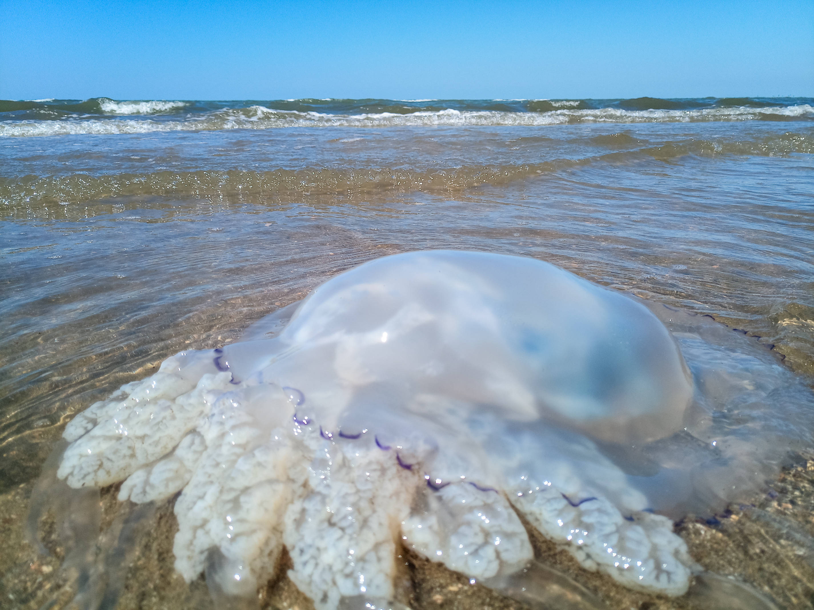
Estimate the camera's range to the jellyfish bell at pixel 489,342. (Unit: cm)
Depth: 37.4 centimetres.
